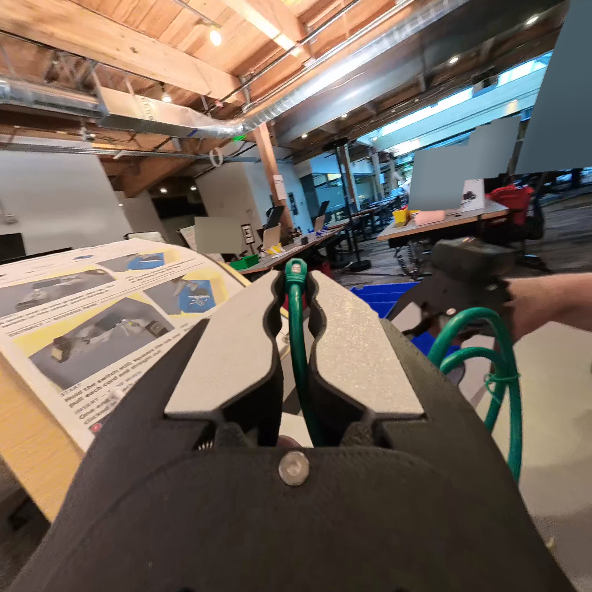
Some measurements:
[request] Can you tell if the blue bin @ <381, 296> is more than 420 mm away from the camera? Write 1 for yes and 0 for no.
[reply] 1
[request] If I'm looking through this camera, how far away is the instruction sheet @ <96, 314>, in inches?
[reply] ~12.0 in
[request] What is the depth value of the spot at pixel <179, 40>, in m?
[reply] ~3.006 m
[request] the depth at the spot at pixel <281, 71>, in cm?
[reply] ~379.9 cm
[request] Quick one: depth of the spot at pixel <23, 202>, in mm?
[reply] ~3218 mm
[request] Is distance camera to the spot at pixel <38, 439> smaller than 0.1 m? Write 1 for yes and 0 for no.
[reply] 0
